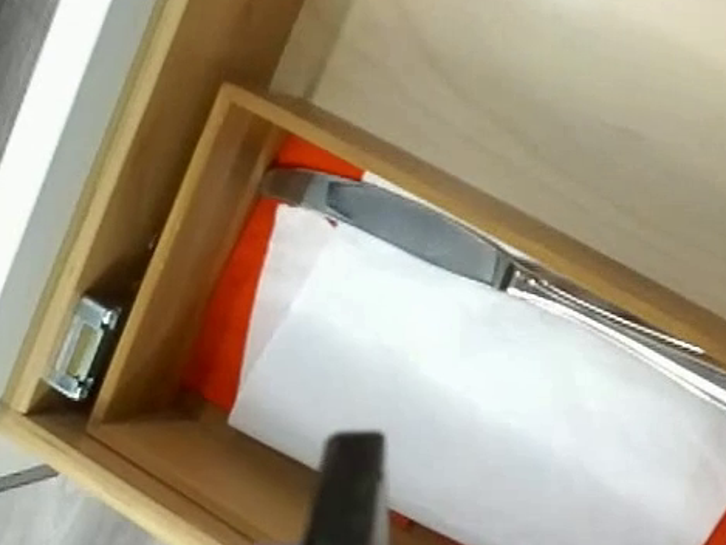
pixel (717, 542) or pixel (313, 267) nearer to camera pixel (717, 542)
Please tell me the depth of pixel (107, 13) as seen from the camera. Round it. 41 cm
Let me know whether pixel (336, 126) is farther from the camera than 30 cm. Yes or no? yes
How far is pixel (431, 149) from where the picture was taken? Round it. 47 cm
Could you estimate how far pixel (579, 67) is from the camera? Round it. 45 cm
the depth at pixel (582, 375)? Round it. 43 cm
Say how far pixel (336, 126) is from pixel (107, 13). Round it. 9 cm
Straight-line distance, pixel (717, 542) to pixel (313, 267)? Round it. 20 cm
